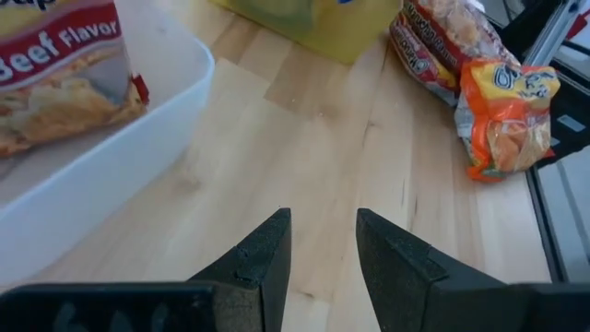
in the photo, does the packet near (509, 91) have to go down or up to get to the yellow bin near (336, 26)?
A) down
B) up
B
In terms of width, is the packet larger than 8.7 in?
A) No
B) Yes
A
Must the packet go left or right to be in the horizontal centre of the picture?
A) right
B) left
B
To bring the packet to the yellow bin near (336, 26), should the robot move it toward the left or the right side of the image?
A) right
B) left
B
